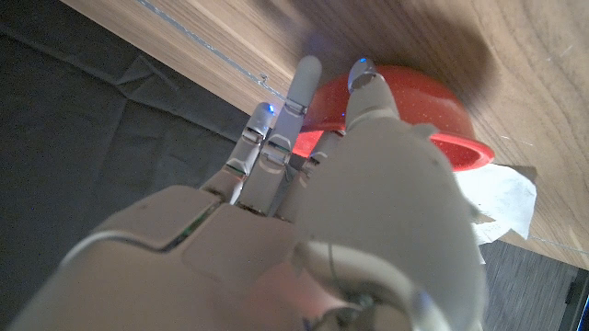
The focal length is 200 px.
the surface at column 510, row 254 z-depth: 136.6 cm.
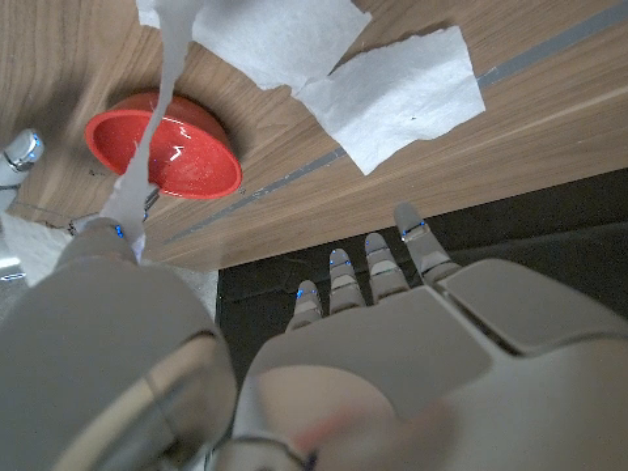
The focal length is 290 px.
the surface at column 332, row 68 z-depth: 27.5 cm.
